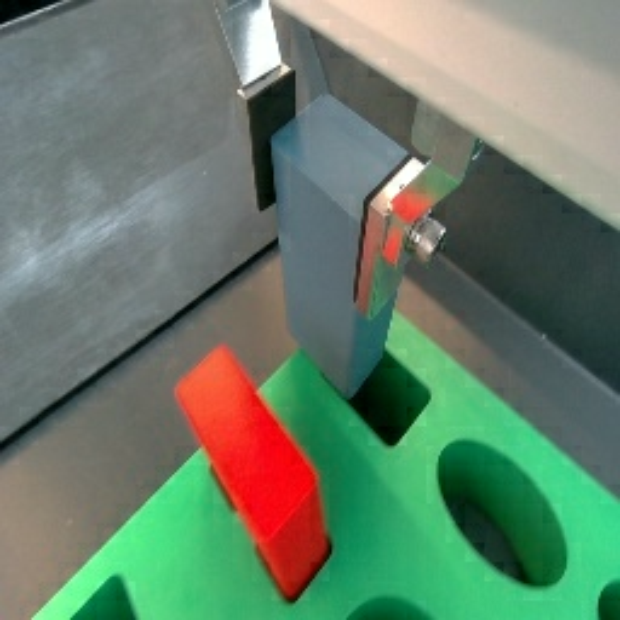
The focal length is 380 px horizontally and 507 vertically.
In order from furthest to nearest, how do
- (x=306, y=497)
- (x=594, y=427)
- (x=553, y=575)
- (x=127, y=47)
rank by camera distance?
(x=127, y=47)
(x=594, y=427)
(x=553, y=575)
(x=306, y=497)

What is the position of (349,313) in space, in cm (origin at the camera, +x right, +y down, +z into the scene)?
(1.9, 0.1, 15.4)

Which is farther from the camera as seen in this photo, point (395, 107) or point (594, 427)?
point (395, 107)

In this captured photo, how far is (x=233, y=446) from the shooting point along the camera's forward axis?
0.137 meters

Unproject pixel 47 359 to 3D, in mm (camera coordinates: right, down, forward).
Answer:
(-188, 28, 275)

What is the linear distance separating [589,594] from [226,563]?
0.477 feet

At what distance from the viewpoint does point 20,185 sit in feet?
0.920

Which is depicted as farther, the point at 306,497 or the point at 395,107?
the point at 395,107

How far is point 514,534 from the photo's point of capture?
0.191 meters

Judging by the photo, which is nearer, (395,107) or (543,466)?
(543,466)

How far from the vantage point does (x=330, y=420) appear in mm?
196

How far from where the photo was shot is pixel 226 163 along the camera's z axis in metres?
0.334

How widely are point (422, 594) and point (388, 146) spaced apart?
0.132 metres

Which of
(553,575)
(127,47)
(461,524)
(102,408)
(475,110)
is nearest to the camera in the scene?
(475,110)

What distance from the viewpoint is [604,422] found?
0.228m

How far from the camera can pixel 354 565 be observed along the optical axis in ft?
0.521

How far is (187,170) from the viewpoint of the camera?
322mm

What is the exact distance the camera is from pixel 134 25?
0.319m

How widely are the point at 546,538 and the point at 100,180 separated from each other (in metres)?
0.338

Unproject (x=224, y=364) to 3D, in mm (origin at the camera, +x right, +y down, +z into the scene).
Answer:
(-33, 17, 157)

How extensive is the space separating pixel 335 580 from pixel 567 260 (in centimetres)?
20.7

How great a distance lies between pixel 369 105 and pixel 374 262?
25.2 cm

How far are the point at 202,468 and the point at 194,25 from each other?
0.295 meters
